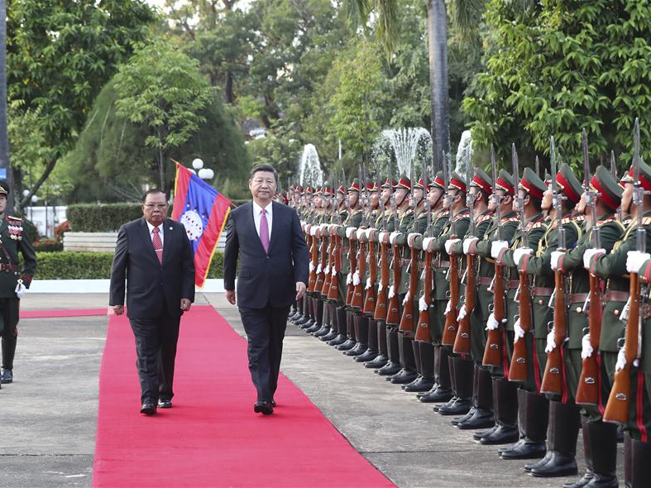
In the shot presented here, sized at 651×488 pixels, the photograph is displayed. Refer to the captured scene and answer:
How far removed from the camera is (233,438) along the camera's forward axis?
7.81 meters

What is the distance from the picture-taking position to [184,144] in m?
30.0

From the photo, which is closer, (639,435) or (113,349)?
(639,435)

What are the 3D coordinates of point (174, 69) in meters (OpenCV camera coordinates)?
(-3.57, -4.13, 29.36)

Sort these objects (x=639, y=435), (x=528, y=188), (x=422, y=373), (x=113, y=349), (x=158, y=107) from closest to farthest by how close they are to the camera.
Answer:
(x=639, y=435)
(x=528, y=188)
(x=422, y=373)
(x=113, y=349)
(x=158, y=107)

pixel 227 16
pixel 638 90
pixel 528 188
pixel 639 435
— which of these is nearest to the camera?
pixel 639 435

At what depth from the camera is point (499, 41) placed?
57.8 ft

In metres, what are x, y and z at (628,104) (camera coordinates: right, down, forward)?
(3.95, -1.82, 16.27)

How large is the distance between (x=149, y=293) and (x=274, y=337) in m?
0.95

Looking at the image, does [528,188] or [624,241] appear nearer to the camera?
[624,241]

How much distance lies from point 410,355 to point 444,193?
67.1 inches

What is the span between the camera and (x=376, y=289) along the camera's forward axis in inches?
474

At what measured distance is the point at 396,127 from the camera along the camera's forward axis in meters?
38.6

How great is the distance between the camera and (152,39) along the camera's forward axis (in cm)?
3355

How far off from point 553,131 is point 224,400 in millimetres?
8296

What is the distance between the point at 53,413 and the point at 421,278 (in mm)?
3029

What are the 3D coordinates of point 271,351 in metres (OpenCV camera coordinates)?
(-0.39, 0.77, 8.91)

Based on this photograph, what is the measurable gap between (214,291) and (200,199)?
22.0ft

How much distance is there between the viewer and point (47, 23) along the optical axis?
30.3 metres

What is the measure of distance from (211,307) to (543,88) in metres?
6.45

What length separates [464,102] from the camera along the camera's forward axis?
17176 millimetres

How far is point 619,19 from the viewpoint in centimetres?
1632

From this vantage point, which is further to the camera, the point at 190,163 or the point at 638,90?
the point at 190,163
